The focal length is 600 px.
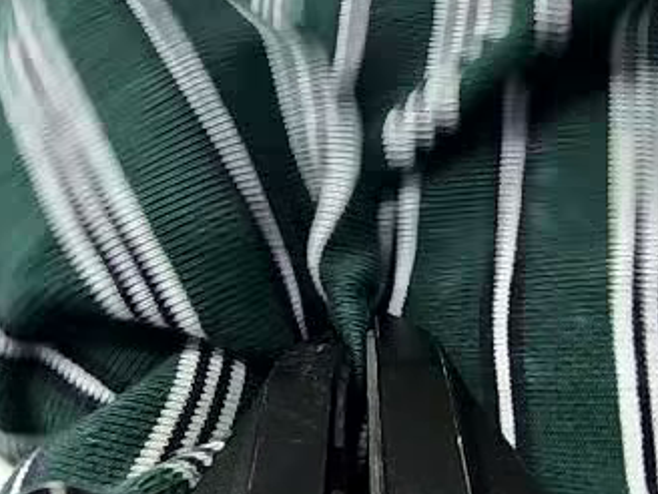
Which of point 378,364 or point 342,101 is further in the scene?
point 342,101

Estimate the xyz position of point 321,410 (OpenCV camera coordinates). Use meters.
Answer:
(-0.001, 0.019, 0.070)

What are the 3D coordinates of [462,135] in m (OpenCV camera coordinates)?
(0.021, -0.018, 0.101)

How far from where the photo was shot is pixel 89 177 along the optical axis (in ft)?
0.299

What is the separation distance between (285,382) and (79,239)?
0.038 meters

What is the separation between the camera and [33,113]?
9.7cm

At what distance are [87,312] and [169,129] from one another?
29 mm

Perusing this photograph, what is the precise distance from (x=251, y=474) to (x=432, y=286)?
0.154 feet

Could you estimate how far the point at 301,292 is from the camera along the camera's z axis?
93 millimetres

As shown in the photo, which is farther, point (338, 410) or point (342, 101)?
point (342, 101)

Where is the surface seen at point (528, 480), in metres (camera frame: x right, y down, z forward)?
(0.021, 0.024, 0.061)

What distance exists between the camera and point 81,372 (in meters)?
0.093

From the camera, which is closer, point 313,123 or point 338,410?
point 338,410

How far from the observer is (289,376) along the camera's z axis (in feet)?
0.248

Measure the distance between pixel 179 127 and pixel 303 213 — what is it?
23mm

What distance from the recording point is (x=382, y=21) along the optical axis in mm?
110

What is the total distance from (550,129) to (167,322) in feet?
0.217

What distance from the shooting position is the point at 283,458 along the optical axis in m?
0.063

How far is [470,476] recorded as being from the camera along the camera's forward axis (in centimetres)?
6.1

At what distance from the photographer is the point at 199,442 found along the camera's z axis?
0.081m
